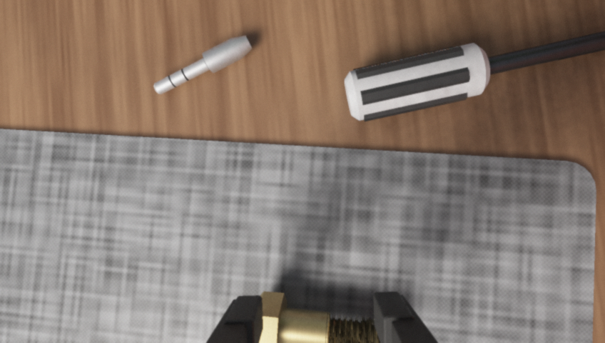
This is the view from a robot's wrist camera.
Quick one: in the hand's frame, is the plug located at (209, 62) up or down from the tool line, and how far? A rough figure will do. up: 107 millimeters
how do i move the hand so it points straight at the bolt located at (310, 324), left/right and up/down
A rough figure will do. left: 3 millimeters, then down: 11 millimeters
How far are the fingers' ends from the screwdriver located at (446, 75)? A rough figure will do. 111 millimeters
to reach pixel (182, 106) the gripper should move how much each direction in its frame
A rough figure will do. left: 70 millimeters, then up: 86 millimeters, then forward: 51 millimeters
